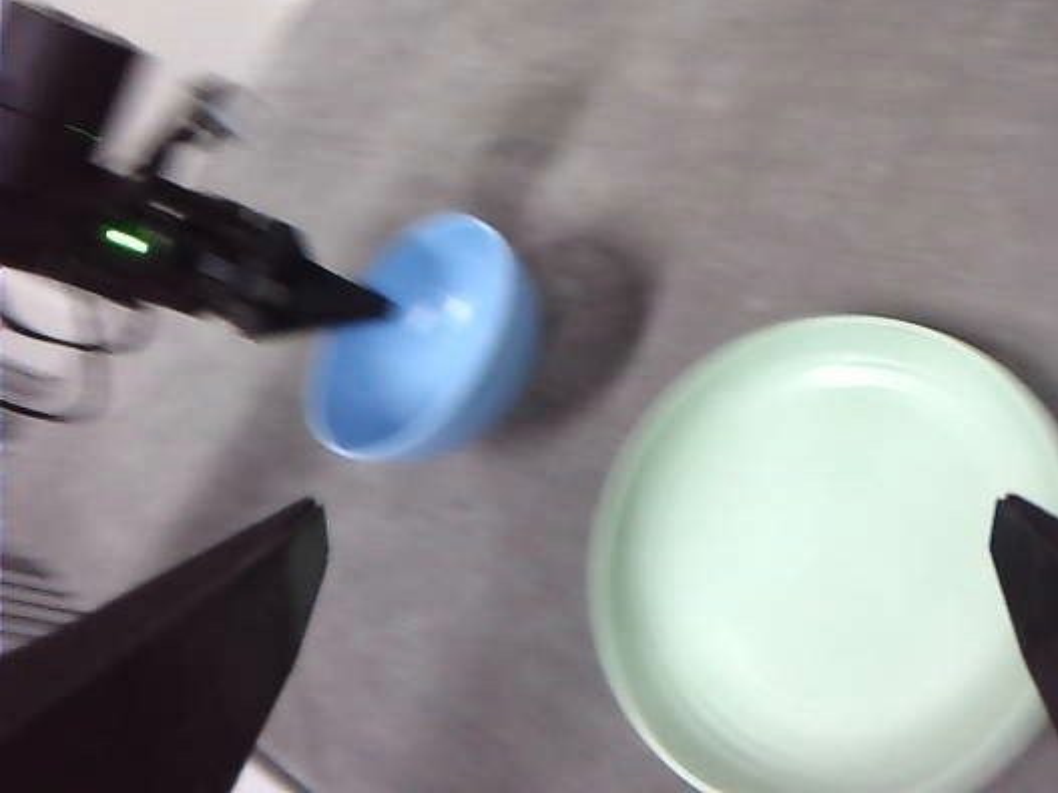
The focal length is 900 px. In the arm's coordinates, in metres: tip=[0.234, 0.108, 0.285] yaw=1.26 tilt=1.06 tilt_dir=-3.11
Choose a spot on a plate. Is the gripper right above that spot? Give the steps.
Plate: pixel (844, 555)
Spot straight below the gripper: (1050, 767)
Offset right in the picture ≈ -0.060 m
Offset up in the picture ≈ 0.081 m
Picture right, in the arm's axes = (cos(yaw), sin(yaw)) = (cos(1.26), sin(1.26)) = (0.306, 0.952)
Picture up, in the arm's axes = (-sin(yaw), cos(yaw)) = (-0.952, 0.306)
Move = offset right · picture right + offset up · picture up = -0.060 · (0.306, 0.952) + 0.081 · (-0.952, 0.306) = (-0.095, -0.032) m
Target = tip + move = (0.234, 0.108) + (-0.095, -0.032) = (0.139, 0.076) m
Distance to move = √((-0.095)² + (-0.032)²) = 0.100 m
Lined up (within 0.02 m)? 0.100 ≥ 0.02, so no
